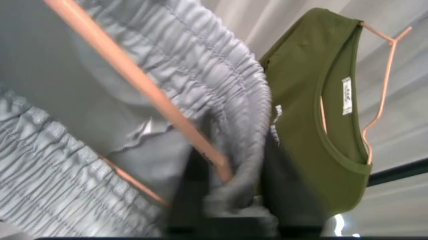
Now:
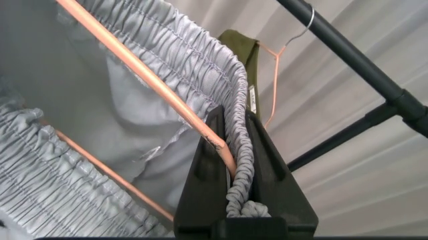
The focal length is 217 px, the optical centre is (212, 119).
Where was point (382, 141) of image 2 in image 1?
out of view
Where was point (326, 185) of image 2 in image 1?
[398, 194]
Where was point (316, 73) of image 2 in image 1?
[408, 60]
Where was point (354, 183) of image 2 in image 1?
out of view
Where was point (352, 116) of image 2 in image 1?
out of view
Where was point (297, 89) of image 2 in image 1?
[376, 80]
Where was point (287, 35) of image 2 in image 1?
[373, 12]
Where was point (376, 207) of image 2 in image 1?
out of view
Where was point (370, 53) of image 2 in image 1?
out of view
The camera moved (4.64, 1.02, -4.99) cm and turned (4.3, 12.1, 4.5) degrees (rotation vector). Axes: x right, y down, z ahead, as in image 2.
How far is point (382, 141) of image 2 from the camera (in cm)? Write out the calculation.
Same point in image 1: out of view, so can't triangulate
Estimated depth: about 100.9 cm
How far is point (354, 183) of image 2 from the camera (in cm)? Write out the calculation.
Same point in image 1: out of view, so can't triangulate
Estimated depth: about 115.4 cm
